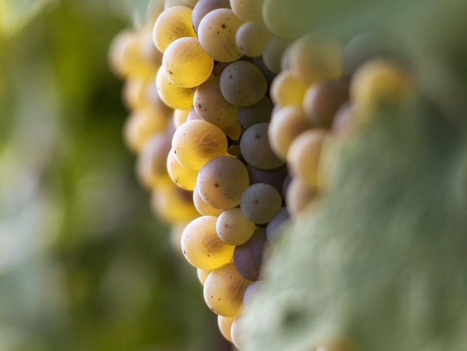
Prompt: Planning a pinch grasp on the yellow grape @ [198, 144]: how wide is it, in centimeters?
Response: 1.3 centimeters.

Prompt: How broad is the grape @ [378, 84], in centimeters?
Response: 1.4 centimeters.

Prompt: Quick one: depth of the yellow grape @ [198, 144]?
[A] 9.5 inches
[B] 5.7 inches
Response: [A]

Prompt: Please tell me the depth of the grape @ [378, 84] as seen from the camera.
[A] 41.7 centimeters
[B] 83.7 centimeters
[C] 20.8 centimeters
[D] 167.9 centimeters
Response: [C]

